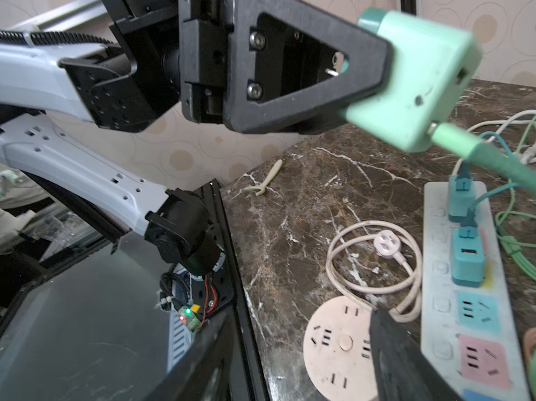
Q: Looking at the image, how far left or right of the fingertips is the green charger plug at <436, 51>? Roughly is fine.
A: Should be 5 centimeters to the right.
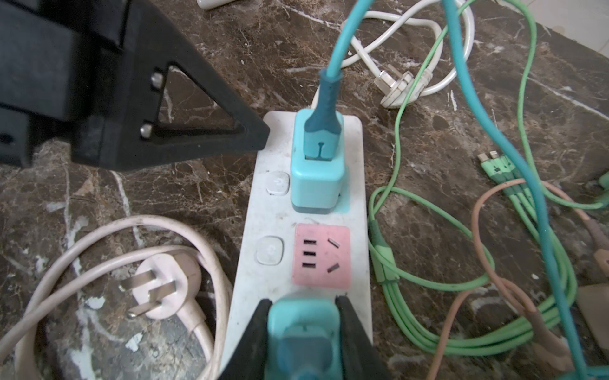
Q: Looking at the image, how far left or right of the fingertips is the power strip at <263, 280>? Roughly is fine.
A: Should be 2 centimeters to the left.
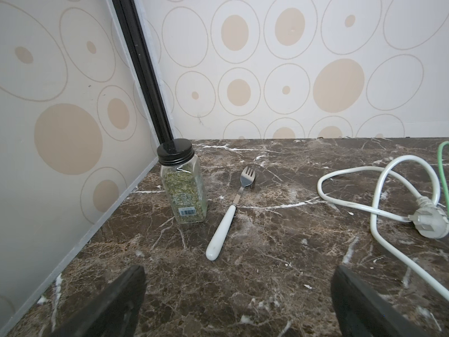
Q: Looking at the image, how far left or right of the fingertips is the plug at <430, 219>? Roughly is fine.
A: Should be 22 centimeters to the right.
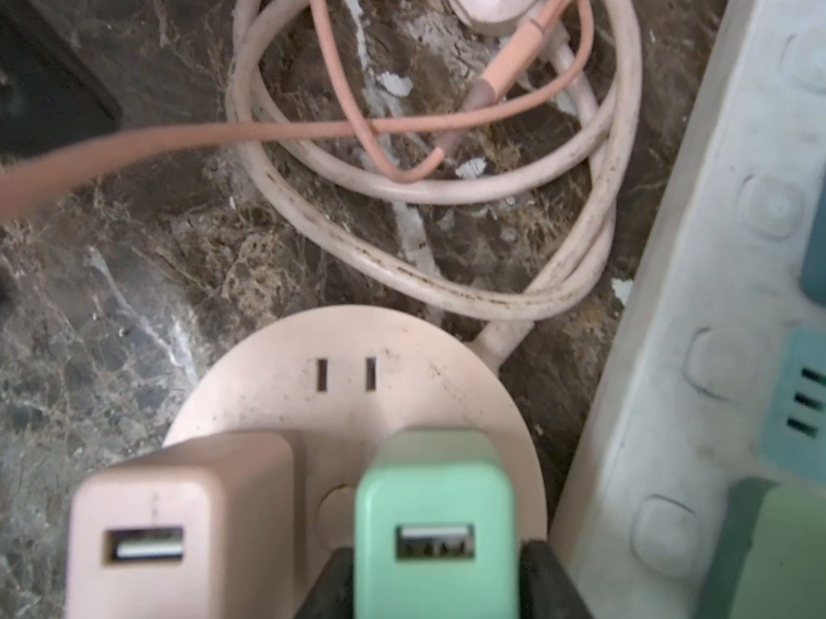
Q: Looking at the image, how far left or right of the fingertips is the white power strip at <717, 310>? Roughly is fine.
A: Should be 7 centimeters to the right.
